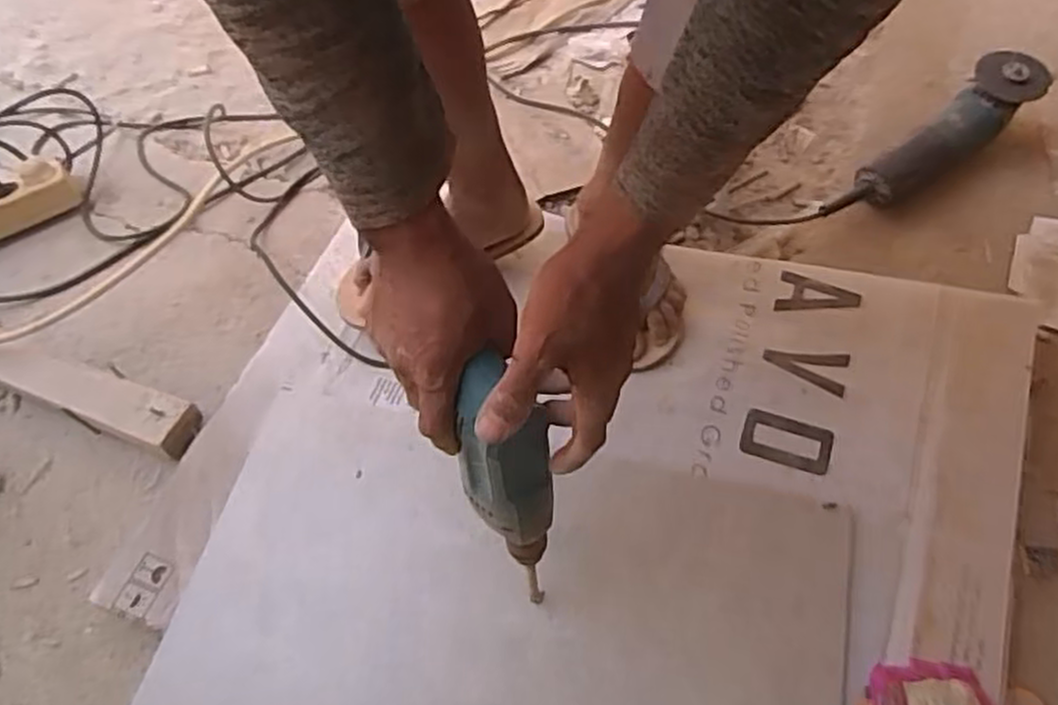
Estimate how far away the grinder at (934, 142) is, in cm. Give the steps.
Edge pixels: (828, 215), (1013, 50)
Real size ≈ 30.3 cm
Size in the image = √((1013 − 828)² + (215 − 50)²) = 248 px
Focal length ≈ 760 px
Depth = focal length × real size ÷ size in the image = 760 × 30.3 ÷ 248 = 92.9 cm
